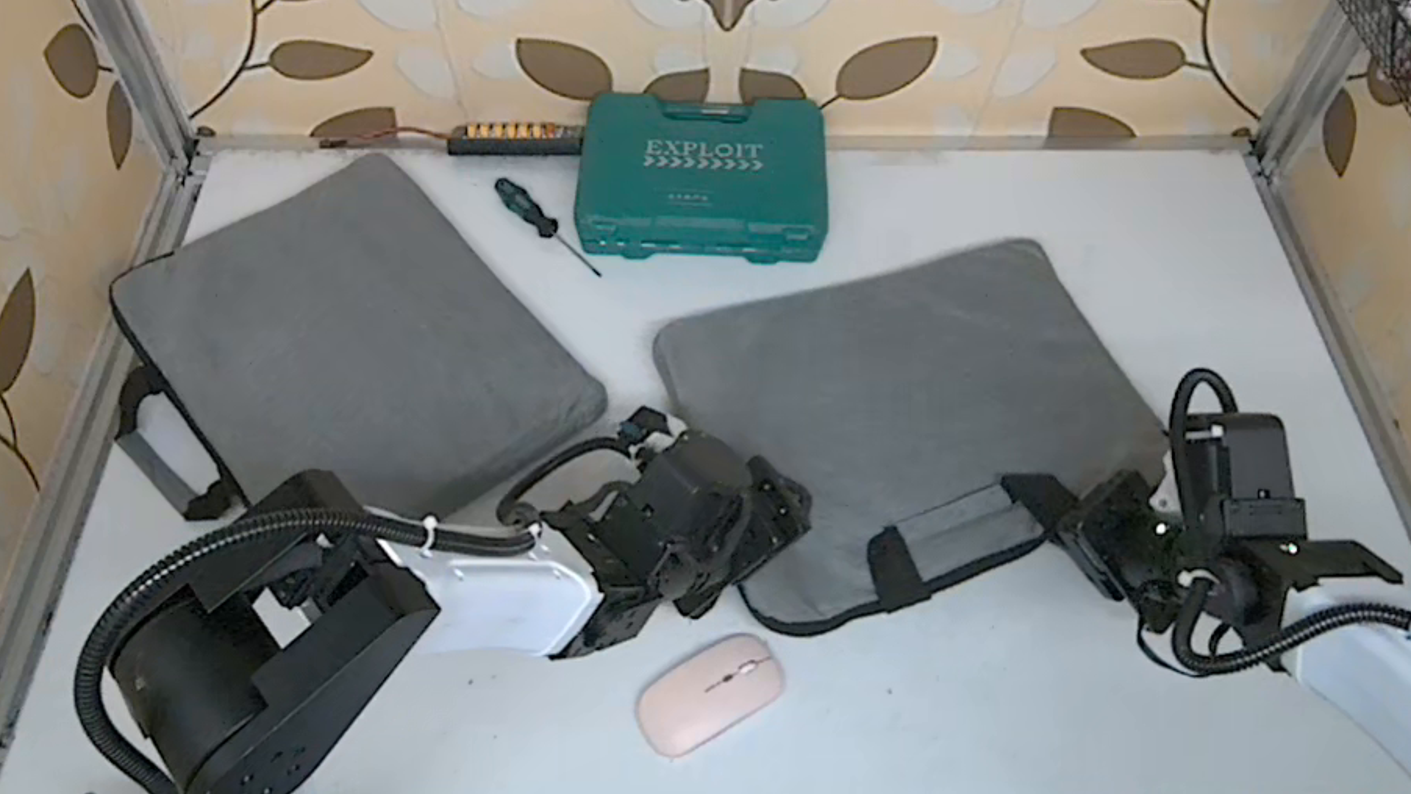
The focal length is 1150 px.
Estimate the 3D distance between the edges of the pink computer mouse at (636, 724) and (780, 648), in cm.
12.2
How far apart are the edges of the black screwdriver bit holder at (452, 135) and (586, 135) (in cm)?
14.2
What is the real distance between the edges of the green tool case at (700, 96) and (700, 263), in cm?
20.7
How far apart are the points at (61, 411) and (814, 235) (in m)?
0.729
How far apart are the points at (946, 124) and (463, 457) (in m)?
0.642
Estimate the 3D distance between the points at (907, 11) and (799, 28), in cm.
10.8
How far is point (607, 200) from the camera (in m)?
1.125
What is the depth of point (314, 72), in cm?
118.9
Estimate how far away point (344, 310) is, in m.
1.064
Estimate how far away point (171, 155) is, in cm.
126.0
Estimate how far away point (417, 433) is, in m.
0.979
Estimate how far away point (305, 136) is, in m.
1.275
